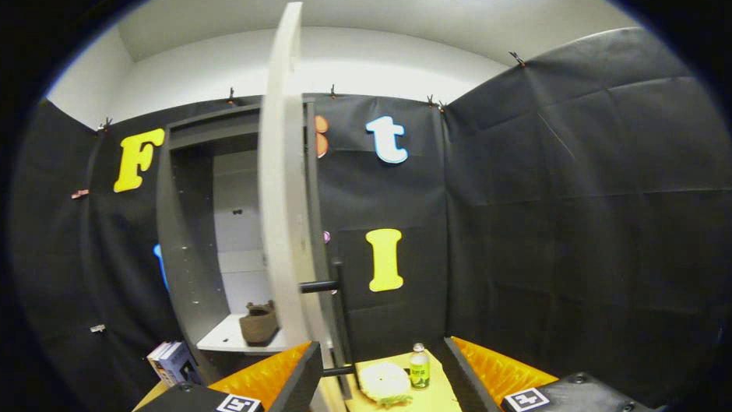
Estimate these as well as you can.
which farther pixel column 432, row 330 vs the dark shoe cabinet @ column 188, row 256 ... pixel column 432, row 330
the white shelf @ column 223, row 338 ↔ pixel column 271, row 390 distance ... 0.582 m
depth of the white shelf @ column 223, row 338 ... 0.483 m
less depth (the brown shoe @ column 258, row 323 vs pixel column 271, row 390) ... pixel column 271, row 390
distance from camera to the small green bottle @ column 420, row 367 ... 0.577 m
